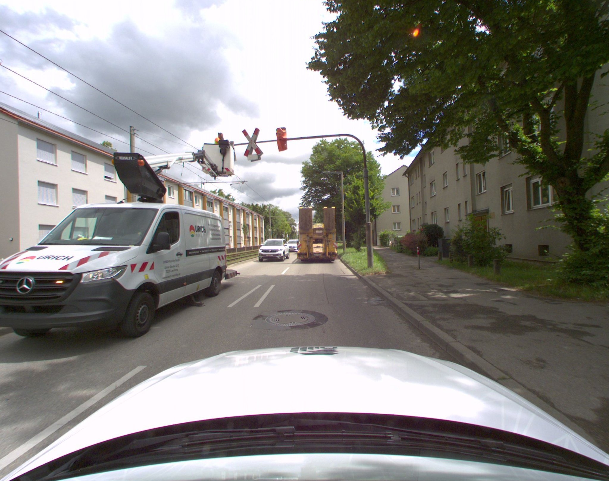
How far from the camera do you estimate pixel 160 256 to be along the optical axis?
5.19m

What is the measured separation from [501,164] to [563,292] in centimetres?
921

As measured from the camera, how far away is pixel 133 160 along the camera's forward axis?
5466 mm

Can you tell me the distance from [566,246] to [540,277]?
3.85 ft

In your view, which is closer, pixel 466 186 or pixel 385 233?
pixel 466 186

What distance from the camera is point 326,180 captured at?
37.6 meters

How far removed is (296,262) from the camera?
1856 cm

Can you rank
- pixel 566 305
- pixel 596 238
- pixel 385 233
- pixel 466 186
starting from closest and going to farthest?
1. pixel 566 305
2. pixel 596 238
3. pixel 466 186
4. pixel 385 233

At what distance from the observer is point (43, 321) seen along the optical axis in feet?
12.4

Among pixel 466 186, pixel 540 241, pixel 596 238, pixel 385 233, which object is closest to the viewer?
pixel 596 238

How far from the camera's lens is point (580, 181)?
636 cm

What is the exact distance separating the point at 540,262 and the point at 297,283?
30.1 feet

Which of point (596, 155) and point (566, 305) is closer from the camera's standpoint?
point (566, 305)

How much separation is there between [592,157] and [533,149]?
3.66ft

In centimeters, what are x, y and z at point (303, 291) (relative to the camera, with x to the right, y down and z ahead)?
(-4, 146, 834)

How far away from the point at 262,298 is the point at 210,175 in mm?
6623

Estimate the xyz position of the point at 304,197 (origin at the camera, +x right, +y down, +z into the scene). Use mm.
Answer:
(-16, -6180, 42200)

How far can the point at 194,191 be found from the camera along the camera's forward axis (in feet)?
126

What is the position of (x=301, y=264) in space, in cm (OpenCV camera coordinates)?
(-19, 141, 1701)

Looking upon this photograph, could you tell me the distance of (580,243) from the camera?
652 centimetres

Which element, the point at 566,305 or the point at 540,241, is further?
the point at 540,241

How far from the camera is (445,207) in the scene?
69.8 ft

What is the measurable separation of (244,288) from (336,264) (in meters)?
8.67
